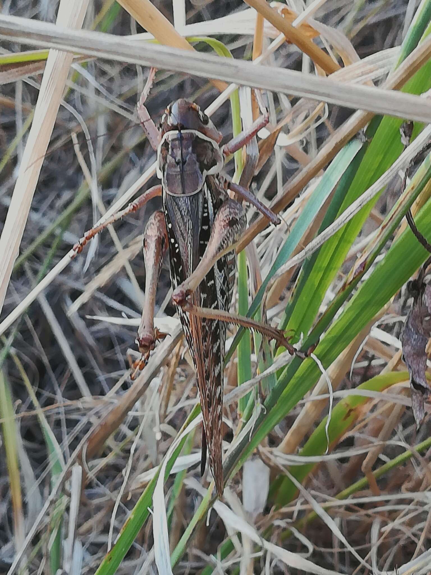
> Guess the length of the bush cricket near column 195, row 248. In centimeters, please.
~6.2 cm
